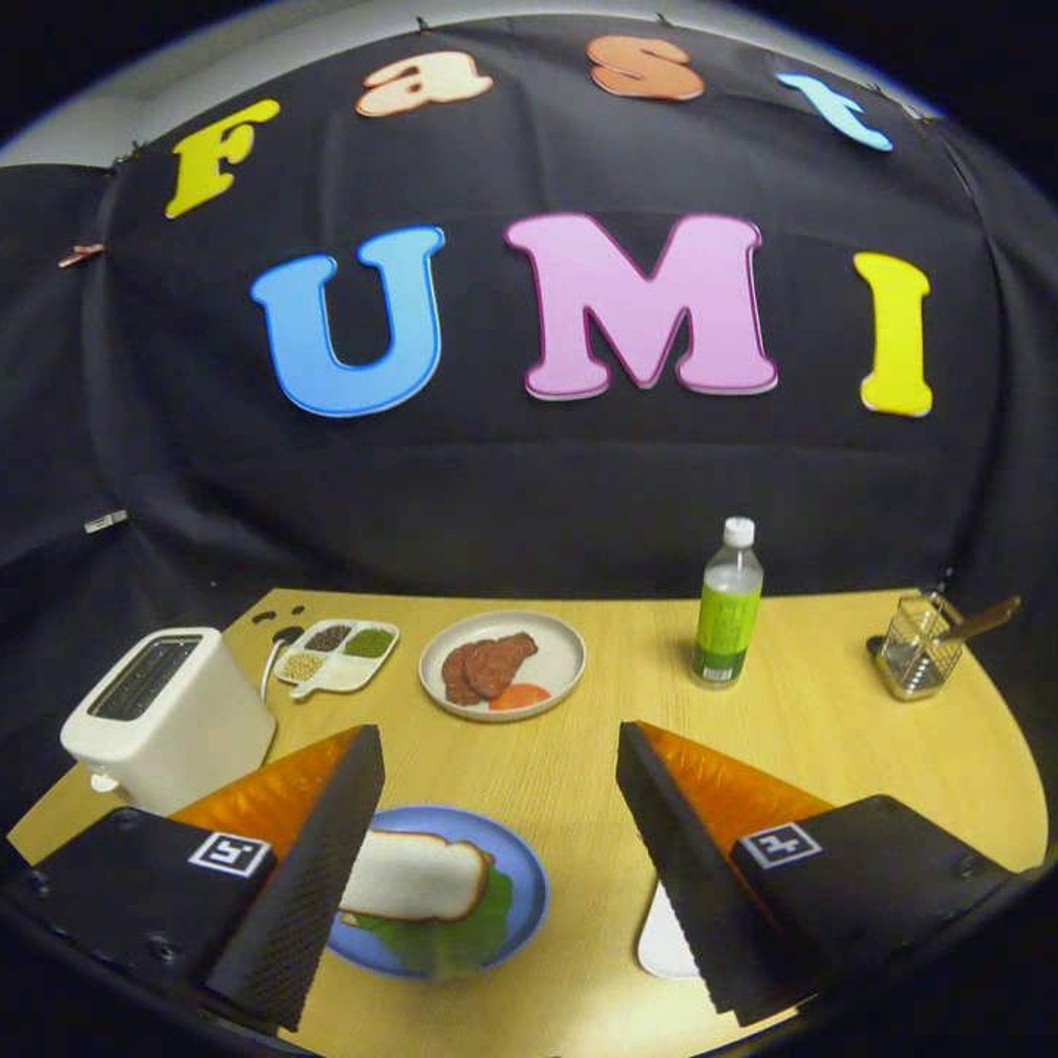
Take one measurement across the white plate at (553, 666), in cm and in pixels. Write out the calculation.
True size ≈ 20.1 cm
Edges: (419, 667), (582, 667)
Size in the image = 582 - 419 = 163 px
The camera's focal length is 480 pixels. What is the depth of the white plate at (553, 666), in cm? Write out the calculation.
Depth = focal length * true size / size in the image = 480 * 20.1 / 163 = 59.2 cm
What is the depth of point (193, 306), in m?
0.65
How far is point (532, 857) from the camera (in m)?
0.30
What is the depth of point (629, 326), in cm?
57.2
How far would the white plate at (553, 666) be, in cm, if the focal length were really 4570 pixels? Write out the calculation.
Depth = focal length * true size / size in the image = 4570 * 20.1 / 163 = 563.5 cm
